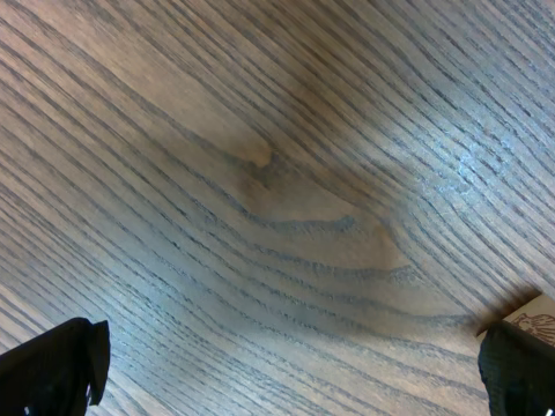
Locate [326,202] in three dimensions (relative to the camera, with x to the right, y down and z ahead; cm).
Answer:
(1.8, -0.2, 14.2)

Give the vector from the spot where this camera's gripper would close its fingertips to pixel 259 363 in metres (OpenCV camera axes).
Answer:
(-0.007, 0.033, 0.065)

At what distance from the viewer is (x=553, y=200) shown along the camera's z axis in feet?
0.438

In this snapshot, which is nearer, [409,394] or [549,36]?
[549,36]

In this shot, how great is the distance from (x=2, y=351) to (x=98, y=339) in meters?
0.115

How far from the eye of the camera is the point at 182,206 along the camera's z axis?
147 millimetres

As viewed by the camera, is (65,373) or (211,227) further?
(211,227)

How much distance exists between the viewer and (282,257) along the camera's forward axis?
148 mm

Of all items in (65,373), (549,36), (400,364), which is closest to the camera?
(65,373)

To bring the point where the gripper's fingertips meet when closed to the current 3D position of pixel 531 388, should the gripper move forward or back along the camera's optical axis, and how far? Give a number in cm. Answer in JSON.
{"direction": "back", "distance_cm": 2.0}

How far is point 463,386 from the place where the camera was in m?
0.154

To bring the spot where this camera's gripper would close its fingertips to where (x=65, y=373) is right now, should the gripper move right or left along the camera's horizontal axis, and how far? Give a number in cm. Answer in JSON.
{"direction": "left", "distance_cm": 4.6}

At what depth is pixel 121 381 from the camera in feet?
0.556

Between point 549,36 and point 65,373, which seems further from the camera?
point 549,36

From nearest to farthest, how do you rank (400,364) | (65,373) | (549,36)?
1. (65,373)
2. (549,36)
3. (400,364)

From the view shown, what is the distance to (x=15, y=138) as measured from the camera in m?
0.147

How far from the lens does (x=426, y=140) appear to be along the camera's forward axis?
0.436 ft

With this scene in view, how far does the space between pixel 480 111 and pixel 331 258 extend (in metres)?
0.075

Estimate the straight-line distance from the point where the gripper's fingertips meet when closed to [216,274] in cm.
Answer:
6.3

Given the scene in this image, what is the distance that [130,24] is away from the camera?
0.134m

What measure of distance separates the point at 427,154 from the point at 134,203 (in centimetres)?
11.3

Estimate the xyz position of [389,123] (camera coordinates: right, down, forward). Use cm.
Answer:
(3.9, -3.0, 13.3)

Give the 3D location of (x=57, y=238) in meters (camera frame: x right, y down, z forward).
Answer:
(-0.092, 0.013, 0.156)

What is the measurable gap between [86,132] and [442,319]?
0.157 m

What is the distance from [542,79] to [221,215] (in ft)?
0.402

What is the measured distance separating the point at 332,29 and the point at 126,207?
10.2cm

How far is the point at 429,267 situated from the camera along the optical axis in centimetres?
14.4
